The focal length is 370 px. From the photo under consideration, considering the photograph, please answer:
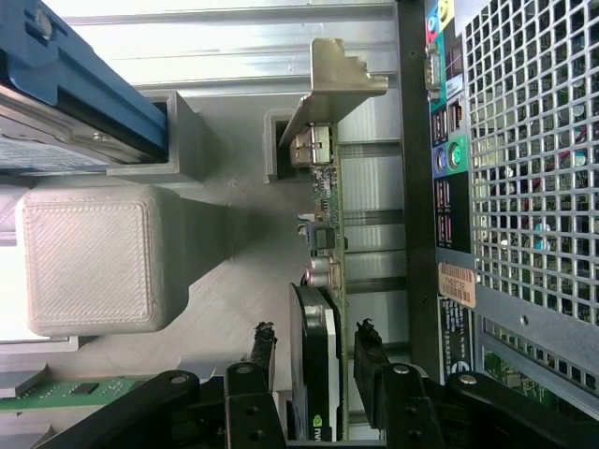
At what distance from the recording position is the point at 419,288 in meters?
0.201

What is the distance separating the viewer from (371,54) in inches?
8.37

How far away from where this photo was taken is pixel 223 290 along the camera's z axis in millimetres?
211

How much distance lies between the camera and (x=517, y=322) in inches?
5.22

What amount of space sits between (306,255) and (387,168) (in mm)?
70

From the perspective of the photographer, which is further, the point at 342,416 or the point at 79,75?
the point at 342,416

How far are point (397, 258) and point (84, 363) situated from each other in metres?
0.189

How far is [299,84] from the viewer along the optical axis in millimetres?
212

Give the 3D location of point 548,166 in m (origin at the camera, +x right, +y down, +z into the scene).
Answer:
(0.077, -0.019, 0.113)

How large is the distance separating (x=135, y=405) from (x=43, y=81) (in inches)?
3.11

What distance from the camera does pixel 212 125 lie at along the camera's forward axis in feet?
0.681

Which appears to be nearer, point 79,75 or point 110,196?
point 110,196

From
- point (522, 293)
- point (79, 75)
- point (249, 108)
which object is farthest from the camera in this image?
point (249, 108)

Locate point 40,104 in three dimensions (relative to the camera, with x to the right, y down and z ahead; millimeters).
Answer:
(-62, -30, 88)

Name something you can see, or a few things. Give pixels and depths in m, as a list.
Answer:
- memory stick (56,393): 0.191 m

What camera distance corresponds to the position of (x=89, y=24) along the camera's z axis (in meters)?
0.207

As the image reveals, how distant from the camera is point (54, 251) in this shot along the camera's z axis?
67 mm

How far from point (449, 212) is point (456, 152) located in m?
0.030
